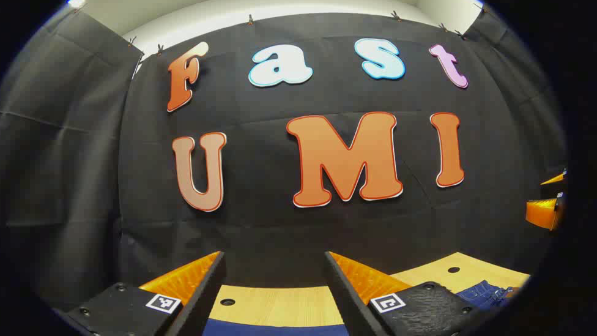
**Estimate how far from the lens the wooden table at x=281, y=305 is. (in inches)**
approx. 22.5 inches

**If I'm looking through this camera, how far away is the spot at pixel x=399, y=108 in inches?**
approx. 23.3 inches

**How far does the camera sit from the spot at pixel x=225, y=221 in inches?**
approx. 28.3 inches

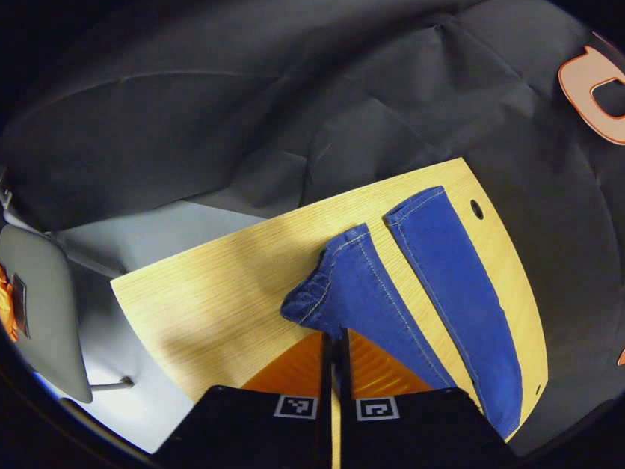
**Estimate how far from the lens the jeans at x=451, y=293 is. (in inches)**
approx. 13.0 inches

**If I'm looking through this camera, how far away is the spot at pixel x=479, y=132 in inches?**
approx. 20.2 inches

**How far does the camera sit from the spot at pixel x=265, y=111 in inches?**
approx. 23.9 inches

